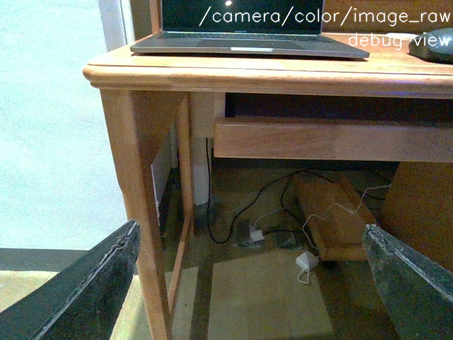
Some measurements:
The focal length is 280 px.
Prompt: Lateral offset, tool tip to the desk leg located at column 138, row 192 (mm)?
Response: 131 mm left

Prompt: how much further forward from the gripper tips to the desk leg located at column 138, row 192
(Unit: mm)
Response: approximately 251 mm

